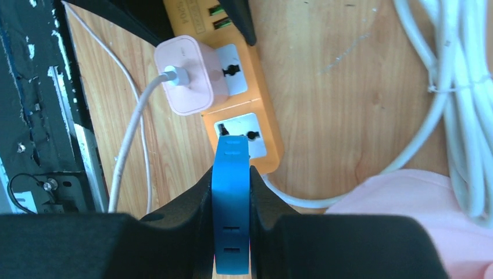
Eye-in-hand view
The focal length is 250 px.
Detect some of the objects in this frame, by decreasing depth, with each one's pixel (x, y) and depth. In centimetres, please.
1. thin white cable: [135, 90]; 22.5 cm
2. pink cloth: [465, 249]; 20.1 cm
3. thin white cable: [460, 74]; 14.7 cm

